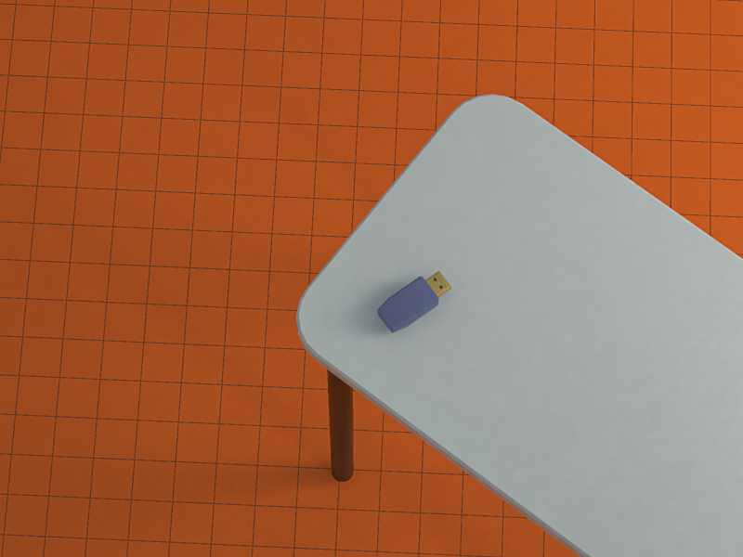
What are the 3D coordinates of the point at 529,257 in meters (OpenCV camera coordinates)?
(0.059, -0.008, 0.923)

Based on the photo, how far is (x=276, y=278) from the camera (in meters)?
1.140

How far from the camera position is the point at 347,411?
1002 mm

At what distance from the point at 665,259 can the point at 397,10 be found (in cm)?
30.5

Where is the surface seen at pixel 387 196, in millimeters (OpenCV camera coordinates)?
(6, -31, 930)

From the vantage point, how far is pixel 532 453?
0.898 metres

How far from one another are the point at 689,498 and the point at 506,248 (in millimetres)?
116

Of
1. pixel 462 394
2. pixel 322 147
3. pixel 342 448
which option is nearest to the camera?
pixel 462 394

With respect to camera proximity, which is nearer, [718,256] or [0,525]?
[718,256]

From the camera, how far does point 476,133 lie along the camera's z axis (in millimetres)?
939

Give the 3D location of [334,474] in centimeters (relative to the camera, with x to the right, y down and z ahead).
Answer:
(-1.6, 8.8, 110.2)

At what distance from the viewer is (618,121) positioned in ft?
3.828

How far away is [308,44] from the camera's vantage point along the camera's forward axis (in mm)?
1179

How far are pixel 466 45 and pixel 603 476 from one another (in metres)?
0.340

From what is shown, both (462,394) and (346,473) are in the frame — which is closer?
(462,394)

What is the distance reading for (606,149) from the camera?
1162 millimetres

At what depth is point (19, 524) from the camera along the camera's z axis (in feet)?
3.616

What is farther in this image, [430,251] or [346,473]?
[346,473]

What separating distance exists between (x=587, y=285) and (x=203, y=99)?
0.310 m

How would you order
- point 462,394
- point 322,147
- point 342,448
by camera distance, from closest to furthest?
point 462,394 < point 342,448 < point 322,147

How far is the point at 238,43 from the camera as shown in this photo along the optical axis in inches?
46.41

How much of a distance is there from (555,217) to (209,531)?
10.34 inches

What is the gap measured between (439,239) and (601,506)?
0.387 ft
